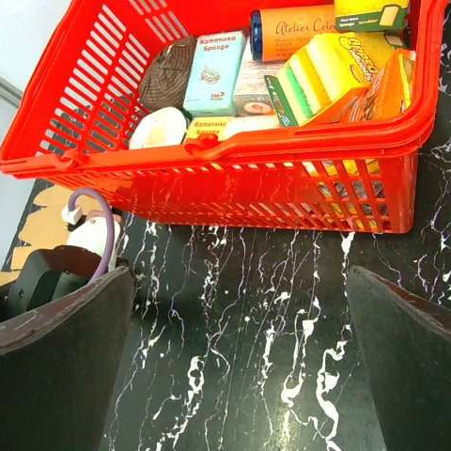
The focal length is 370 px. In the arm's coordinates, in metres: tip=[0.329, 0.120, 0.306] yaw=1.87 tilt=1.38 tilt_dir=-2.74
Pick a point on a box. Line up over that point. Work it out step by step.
Box: pixel (368, 14)
Going straight down, the gripper lands at: (379, 364)
Offset right in the image ≈ 0.072 m, ignoring height (the point only appears left of the landing spot because of the viewpoint)
Offset up in the image ≈ 0.319 m
Image right, in the arm's axes = (cos(yaw), sin(yaw)) = (cos(1.87), sin(1.87)) = (-0.295, 0.956)
Image up, in the arm's axes = (-sin(yaw), cos(yaw)) = (-0.956, -0.295)
Move = offset right × image right + offset up × image up = 0.072 × (-0.295, 0.956) + 0.319 × (-0.956, -0.295) = (-0.326, -0.025) m
Target = tip + move = (0.329, 0.120) + (-0.326, -0.025) = (0.003, 0.095) m
Length of the move = √((-0.326)² + (-0.025)²) = 0.327 m
Lined up before moving (within 0.02 m)? 0.327 ≥ 0.02, so no
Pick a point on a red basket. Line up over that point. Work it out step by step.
Red basket: pixel (78, 116)
Going straight down, the gripper lands at: (379, 364)
Offset right in the image ≈ -0.292 m
Offset up in the image ≈ 0.302 m
Image right, in the arm's axes = (cos(yaw), sin(yaw)) = (cos(1.87), sin(1.87)) = (-0.295, 0.956)
Image up, in the arm's axes = (-sin(yaw), cos(yaw)) = (-0.956, -0.295)
Move = offset right × image right + offset up × image up = -0.292 × (-0.295, 0.956) + 0.302 × (-0.956, -0.295) = (-0.203, -0.368) m
Target = tip + move = (0.329, 0.120) + (-0.203, -0.368) = (0.126, -0.248) m
Length of the move = √((-0.203)² + (-0.368)²) = 0.420 m
Lined up before moving (within 0.02 m)? 0.420 ≥ 0.02, so no
